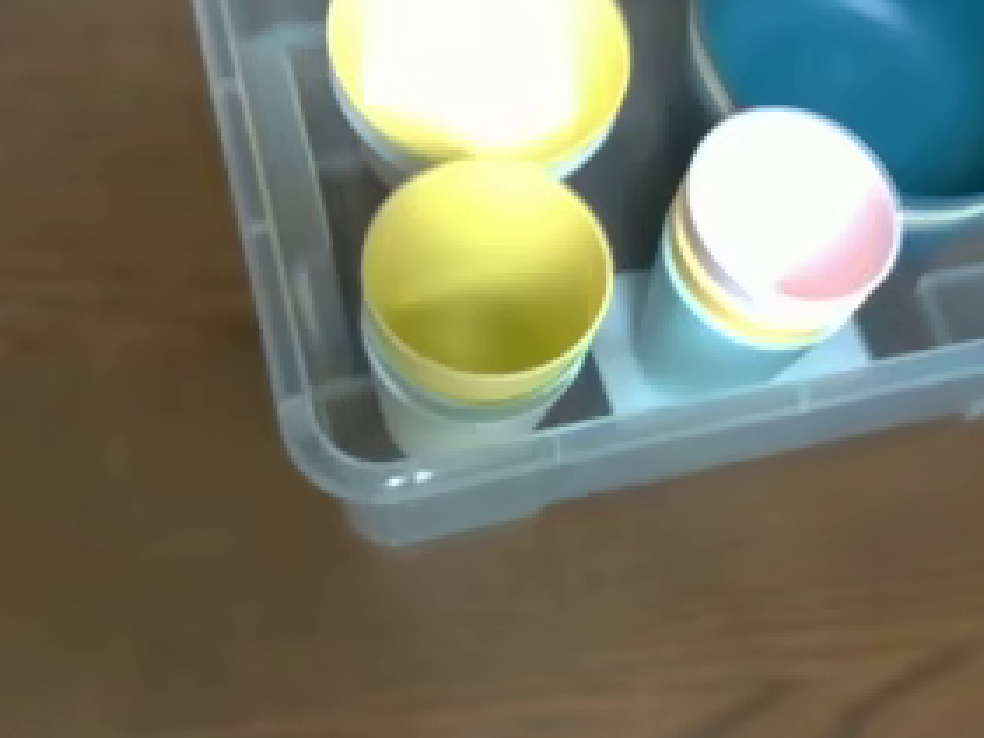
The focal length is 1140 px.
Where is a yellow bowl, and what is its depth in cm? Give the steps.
Pixel: (484, 246)
Edges: (364, 290), (612, 271)
Apparent span = √((612 − 364)² + (290 − 271)²) = 249 px
Real span ≈ 7.6 cm
Depth = focal length × real span ÷ apparent span = 1140 × 7.6 ÷ 249 = 34.8 cm
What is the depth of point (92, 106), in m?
0.481
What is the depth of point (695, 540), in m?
0.469
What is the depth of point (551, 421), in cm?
46.9
